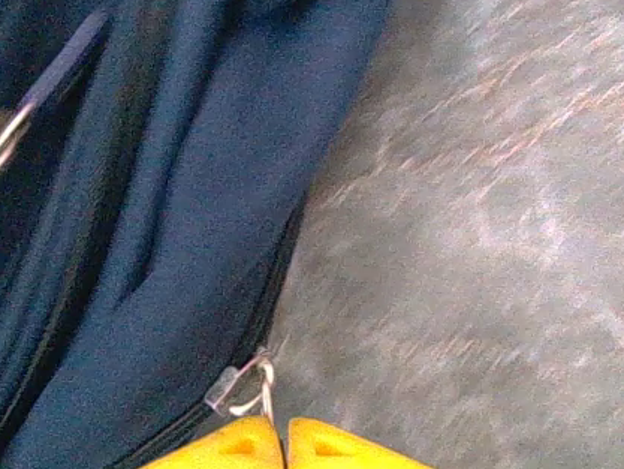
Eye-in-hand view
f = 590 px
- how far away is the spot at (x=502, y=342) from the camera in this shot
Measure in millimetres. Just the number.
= 146
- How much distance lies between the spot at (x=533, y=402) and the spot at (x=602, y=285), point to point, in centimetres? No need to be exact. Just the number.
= 3
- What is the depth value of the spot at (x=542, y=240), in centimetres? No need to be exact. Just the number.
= 15
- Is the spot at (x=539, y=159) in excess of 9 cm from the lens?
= yes
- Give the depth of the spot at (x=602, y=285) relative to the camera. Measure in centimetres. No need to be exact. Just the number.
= 14
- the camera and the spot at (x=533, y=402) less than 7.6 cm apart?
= no
